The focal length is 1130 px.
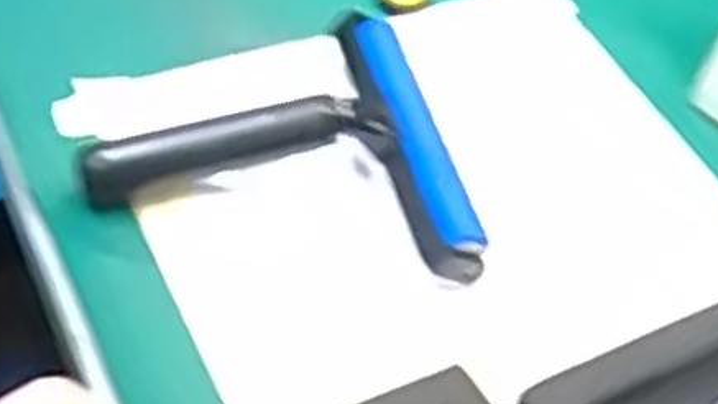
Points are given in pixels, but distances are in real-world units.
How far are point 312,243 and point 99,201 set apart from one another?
111 mm

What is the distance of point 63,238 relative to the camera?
524 mm

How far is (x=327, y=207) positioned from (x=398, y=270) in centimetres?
4.8

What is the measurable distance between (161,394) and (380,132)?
0.16m

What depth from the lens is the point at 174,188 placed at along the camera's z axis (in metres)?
0.53

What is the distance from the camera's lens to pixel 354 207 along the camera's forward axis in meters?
0.58

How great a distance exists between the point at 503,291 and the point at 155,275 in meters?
0.18

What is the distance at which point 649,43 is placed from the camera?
0.69 m

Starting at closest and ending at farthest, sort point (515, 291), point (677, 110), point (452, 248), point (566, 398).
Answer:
point (566, 398), point (452, 248), point (515, 291), point (677, 110)

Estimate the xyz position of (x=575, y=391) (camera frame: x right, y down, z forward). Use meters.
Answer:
(0.089, 0.078, 0.476)

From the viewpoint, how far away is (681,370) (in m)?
0.50

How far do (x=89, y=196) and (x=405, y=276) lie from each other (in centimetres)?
16.4

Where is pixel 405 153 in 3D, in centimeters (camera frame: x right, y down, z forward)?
(2.2, -2.3, 54.8)

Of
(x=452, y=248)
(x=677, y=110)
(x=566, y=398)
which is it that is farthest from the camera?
(x=677, y=110)

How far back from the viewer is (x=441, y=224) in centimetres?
53.0

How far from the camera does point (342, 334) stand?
0.57 meters

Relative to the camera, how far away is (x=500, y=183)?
0.62 m

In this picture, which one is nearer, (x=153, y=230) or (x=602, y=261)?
(x=153, y=230)

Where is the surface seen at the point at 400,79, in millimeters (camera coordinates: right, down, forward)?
(21, -64, 593)

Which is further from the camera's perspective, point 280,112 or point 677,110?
point 677,110

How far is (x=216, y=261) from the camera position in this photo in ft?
1.81

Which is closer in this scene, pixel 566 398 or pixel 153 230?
pixel 566 398
